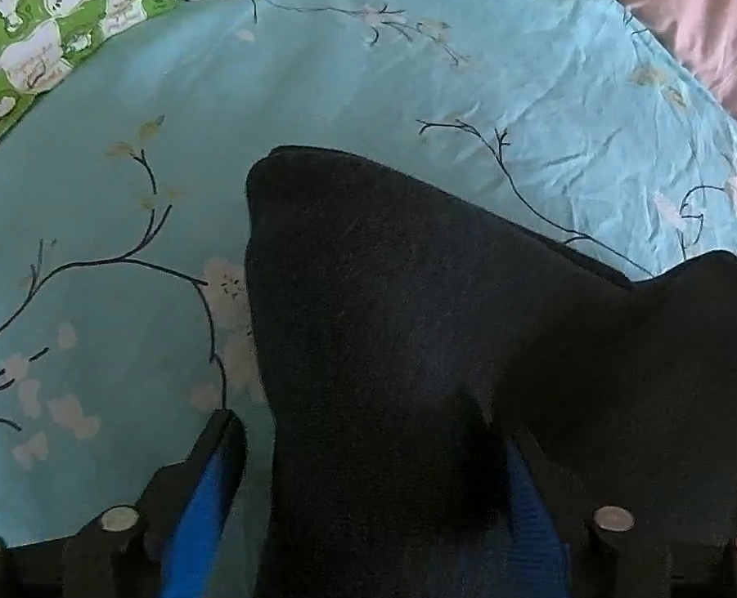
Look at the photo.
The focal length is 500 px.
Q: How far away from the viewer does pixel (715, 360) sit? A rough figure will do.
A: Roughly 13cm from the viewpoint.
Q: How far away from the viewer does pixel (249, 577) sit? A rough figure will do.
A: Roughly 13cm from the viewpoint.
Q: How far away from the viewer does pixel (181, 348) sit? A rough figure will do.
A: Roughly 16cm from the viewpoint.
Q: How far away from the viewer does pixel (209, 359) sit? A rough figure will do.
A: Roughly 17cm from the viewpoint.
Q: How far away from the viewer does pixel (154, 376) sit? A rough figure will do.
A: Roughly 16cm from the viewpoint.
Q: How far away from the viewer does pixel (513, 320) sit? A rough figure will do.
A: Roughly 13cm from the viewpoint.
